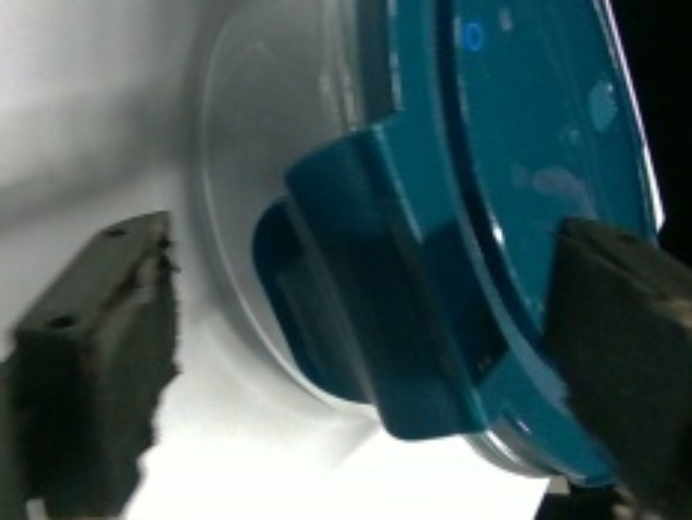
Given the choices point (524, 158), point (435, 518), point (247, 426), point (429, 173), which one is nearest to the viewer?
point (429, 173)

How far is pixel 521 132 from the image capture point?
0.12m

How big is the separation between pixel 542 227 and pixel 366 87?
4.6 centimetres

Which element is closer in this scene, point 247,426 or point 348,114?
point 348,114

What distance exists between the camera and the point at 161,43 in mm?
146

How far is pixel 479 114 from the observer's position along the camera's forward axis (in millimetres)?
101

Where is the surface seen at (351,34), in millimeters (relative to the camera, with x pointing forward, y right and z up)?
(86, 1, 31)

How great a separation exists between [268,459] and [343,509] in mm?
32

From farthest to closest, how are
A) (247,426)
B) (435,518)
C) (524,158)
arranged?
1. (435,518)
2. (247,426)
3. (524,158)

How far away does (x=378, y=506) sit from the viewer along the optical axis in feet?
0.61

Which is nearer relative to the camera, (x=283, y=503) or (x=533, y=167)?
(x=533, y=167)

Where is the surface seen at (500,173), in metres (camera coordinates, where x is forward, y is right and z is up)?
(0.103, 0.024, 0.014)

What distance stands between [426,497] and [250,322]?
0.09 m

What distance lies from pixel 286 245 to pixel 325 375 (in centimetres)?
2.3

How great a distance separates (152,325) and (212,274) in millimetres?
66

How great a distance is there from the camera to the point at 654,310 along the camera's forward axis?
7.6cm

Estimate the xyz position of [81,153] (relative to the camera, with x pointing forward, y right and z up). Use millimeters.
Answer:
(126, -53, 22)

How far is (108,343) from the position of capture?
2.65 inches

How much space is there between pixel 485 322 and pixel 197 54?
10.3 centimetres

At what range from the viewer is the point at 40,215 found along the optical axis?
117mm

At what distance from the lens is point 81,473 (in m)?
0.07

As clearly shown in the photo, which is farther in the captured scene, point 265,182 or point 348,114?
point 265,182

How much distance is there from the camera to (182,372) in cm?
13.9
